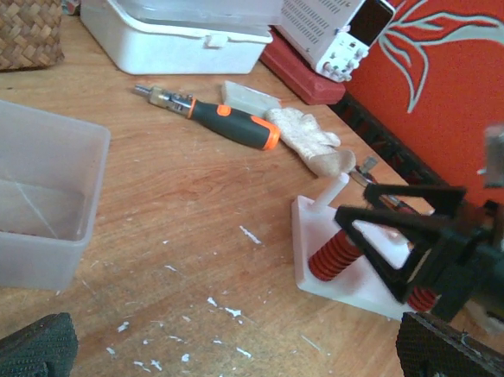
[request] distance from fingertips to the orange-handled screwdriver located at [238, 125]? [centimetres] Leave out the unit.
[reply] 35.1
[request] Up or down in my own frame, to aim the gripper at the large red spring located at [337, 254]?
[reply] down
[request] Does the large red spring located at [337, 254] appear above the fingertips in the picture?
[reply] yes
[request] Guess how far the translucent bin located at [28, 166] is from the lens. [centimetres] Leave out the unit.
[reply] 26.2
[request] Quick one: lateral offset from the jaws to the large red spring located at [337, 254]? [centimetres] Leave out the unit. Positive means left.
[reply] -9.0
